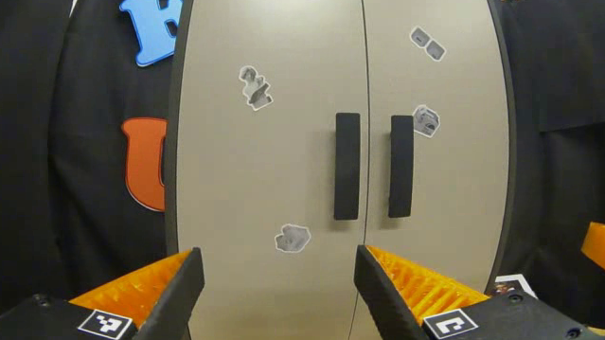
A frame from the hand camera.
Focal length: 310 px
1. Depth of point (536, 158) minus depth of point (181, 109)?
Just about 60.5 centimetres.
2. Depth of point (84, 116) minus depth of point (285, 93)?
Just about 34.0 centimetres.
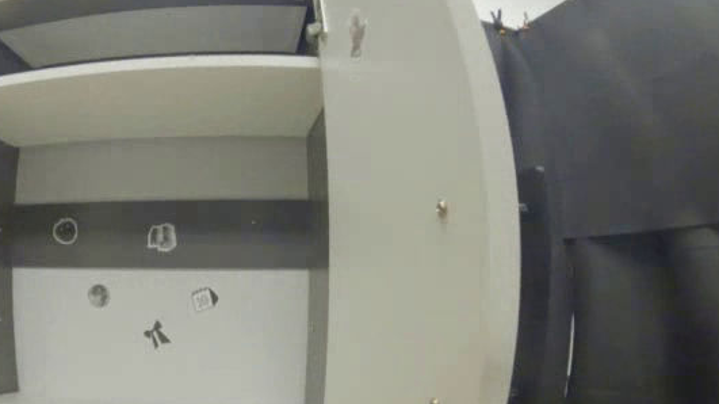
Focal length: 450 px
3. Depth of point (237, 232) minus depth of point (173, 102)?
Just about 17.1 centimetres.
4. Depth of point (60, 38) minus depth of point (501, 229)?
Just about 34.9 centimetres.
